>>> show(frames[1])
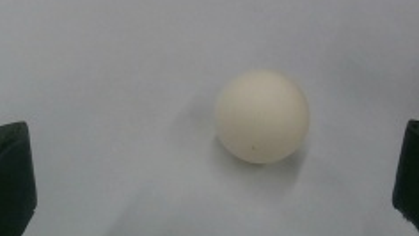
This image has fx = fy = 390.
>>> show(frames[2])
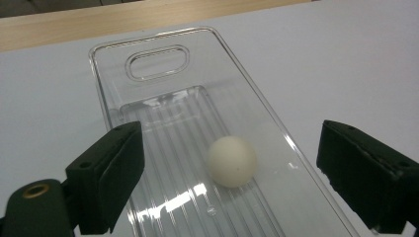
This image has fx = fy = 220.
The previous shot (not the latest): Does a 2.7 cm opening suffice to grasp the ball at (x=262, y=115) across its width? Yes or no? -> no
